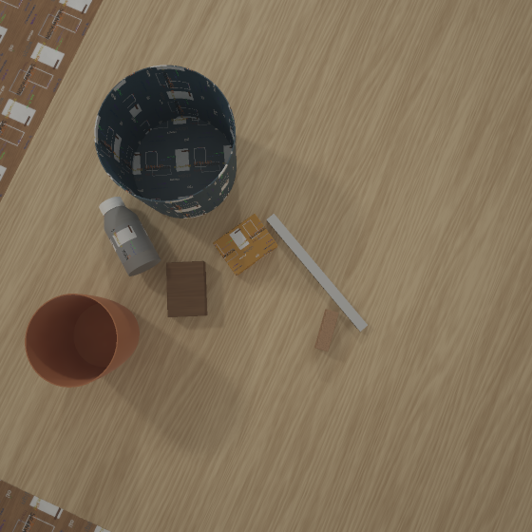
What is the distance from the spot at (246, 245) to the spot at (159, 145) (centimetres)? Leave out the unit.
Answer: 18
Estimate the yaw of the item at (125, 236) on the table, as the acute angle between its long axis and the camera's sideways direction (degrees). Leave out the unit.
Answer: 61
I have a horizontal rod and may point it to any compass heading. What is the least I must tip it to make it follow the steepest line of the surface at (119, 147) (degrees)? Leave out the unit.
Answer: 87
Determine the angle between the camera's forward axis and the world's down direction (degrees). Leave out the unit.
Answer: 5
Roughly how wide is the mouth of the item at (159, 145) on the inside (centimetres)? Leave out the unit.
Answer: 15
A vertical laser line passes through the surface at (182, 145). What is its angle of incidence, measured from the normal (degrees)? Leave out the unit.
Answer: 0
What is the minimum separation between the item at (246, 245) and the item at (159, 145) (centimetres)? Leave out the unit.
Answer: 4
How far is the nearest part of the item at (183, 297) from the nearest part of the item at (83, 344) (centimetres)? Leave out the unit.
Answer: 4
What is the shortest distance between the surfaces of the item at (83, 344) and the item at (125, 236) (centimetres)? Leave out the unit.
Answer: 4
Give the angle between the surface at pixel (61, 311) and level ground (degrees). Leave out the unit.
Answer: 87
